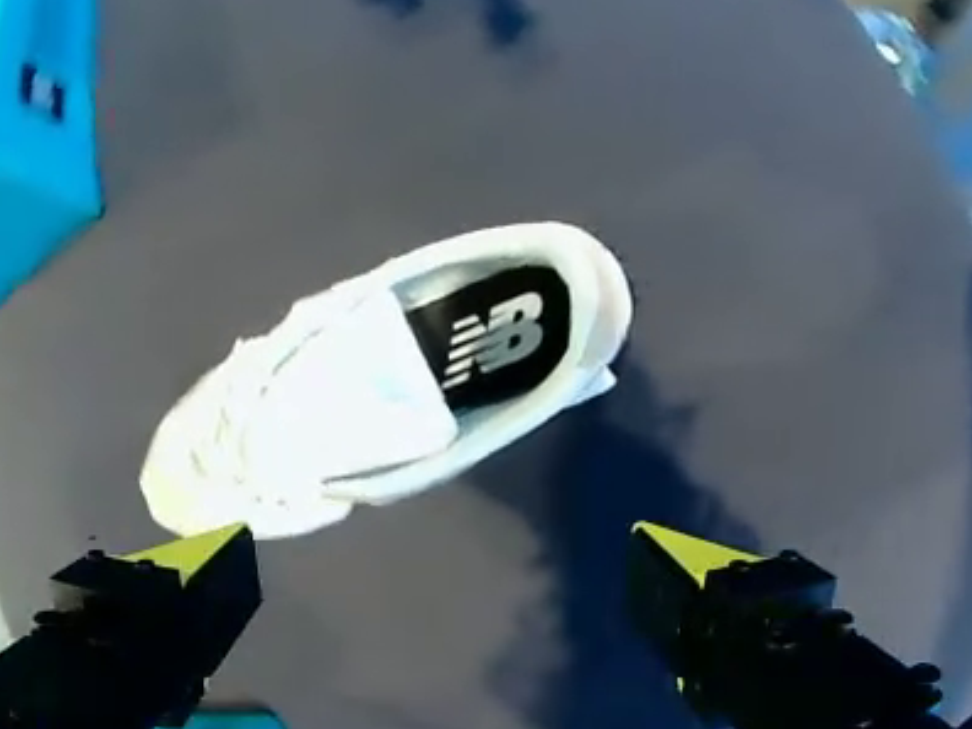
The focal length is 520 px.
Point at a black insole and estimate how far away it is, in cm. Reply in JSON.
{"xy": [494, 335], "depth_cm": 25.0}
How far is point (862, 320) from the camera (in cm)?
25.7
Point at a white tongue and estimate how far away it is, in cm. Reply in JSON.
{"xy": [354, 408], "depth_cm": 19.8}
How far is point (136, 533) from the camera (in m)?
0.317
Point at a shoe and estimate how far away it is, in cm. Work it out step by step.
Position in the image: (408, 371)
Opposite edges: (338, 283), (429, 485)
Size in pixels = √((429 − 338)² + (485 − 283)²) = 222 px
True size ≈ 8.7 cm
Distance from the camera = focal length × true size ÷ size in pixels = 520 × 8.7 ÷ 222 = 20.4 cm
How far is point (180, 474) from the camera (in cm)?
24.0
